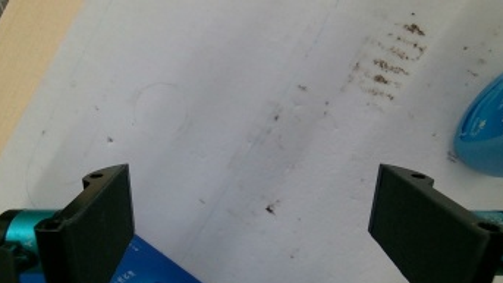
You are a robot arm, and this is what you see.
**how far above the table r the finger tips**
About 0.154 m.

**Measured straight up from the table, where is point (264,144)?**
About 0.000 m.

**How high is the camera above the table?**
About 0.268 m.

